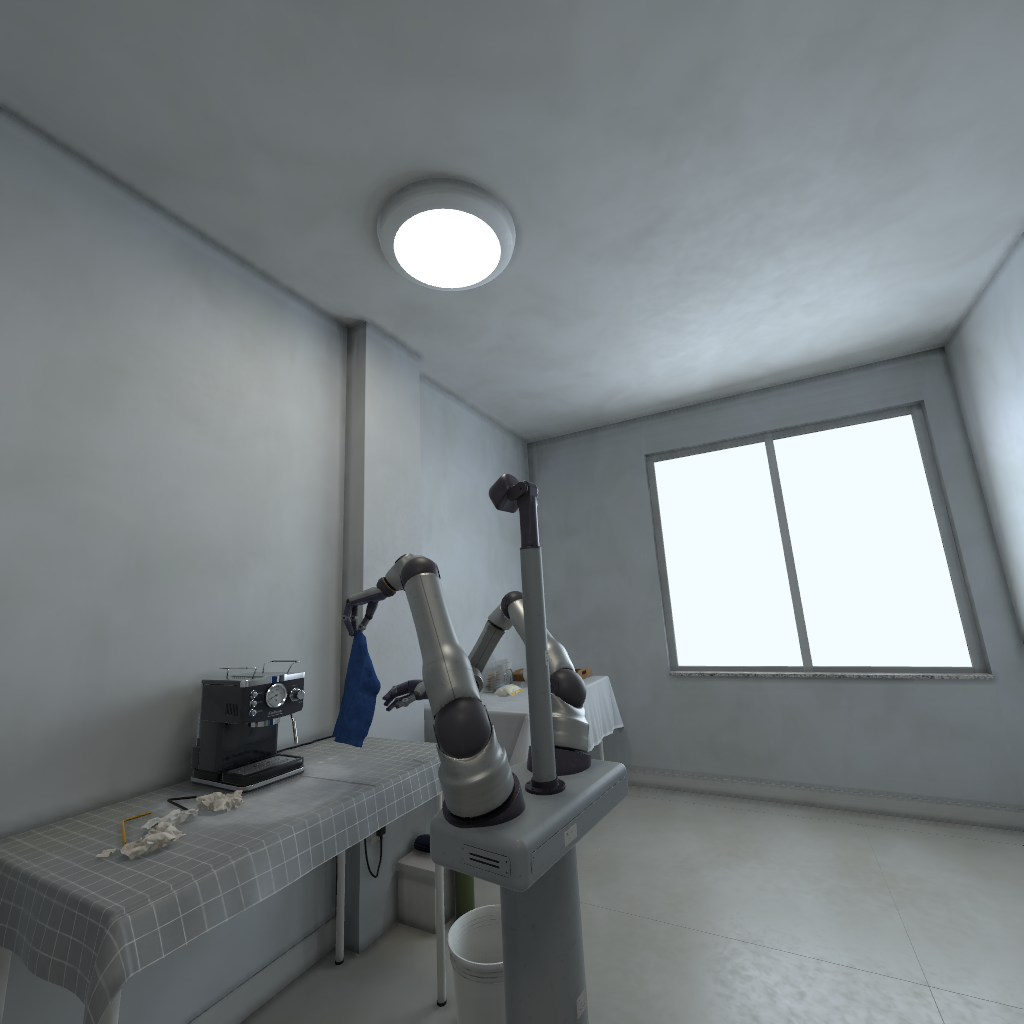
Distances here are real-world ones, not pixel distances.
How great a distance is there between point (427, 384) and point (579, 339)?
947mm

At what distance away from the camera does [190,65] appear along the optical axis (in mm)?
1208

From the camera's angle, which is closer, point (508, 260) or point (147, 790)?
point (147, 790)

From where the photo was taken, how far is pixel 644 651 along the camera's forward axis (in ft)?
10.947

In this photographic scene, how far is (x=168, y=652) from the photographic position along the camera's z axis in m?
1.445

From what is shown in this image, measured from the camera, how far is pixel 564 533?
376.4 centimetres

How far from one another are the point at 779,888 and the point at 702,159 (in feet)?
9.232

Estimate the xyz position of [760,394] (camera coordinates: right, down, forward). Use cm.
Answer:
(170.0, -80.4, 324.5)

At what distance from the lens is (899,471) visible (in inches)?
113.57

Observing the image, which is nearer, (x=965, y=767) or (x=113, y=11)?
(x=113, y=11)

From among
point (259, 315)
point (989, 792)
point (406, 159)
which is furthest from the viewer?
point (989, 792)

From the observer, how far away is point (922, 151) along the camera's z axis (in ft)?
5.100

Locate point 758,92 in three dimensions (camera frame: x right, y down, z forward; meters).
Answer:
(0.700, -1.191, 1.346)

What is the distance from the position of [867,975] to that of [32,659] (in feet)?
8.549

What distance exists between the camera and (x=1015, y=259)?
201.3 centimetres

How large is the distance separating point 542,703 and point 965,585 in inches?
115.29

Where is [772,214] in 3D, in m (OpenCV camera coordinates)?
(0.976, -1.115, 1.777)

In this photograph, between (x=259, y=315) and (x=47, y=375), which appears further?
(x=259, y=315)

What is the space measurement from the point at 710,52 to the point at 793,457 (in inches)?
98.46

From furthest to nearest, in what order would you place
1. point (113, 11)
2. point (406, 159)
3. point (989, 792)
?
point (989, 792)
point (406, 159)
point (113, 11)

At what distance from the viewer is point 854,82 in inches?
52.50

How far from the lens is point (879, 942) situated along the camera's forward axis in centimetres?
165.7

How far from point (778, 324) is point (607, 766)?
7.853 ft
